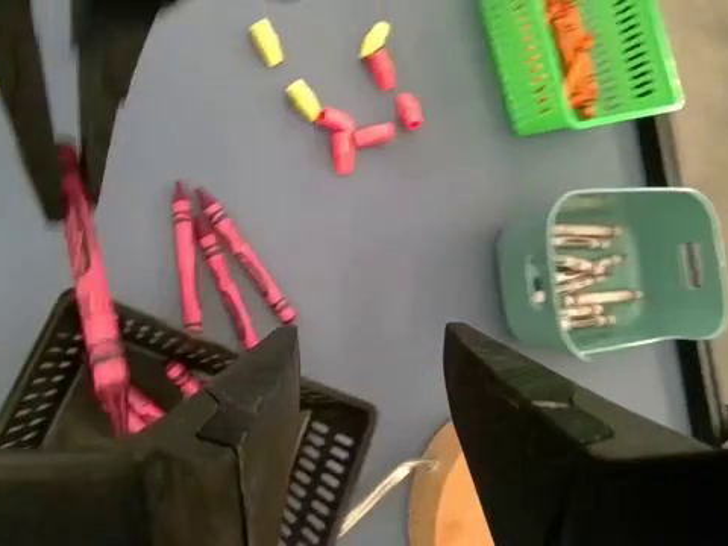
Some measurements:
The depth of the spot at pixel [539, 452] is 7.0 cm.
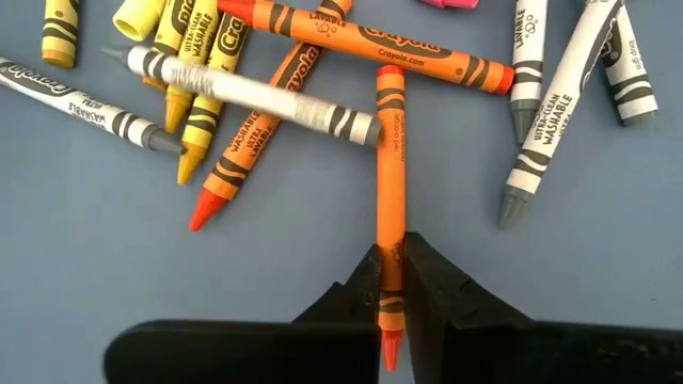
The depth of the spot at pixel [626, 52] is 9.1 cm.
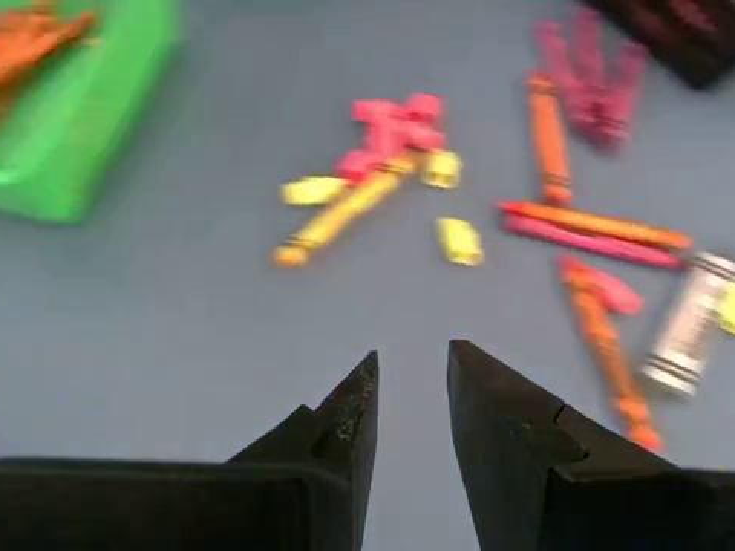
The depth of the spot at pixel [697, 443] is 21.4 cm.
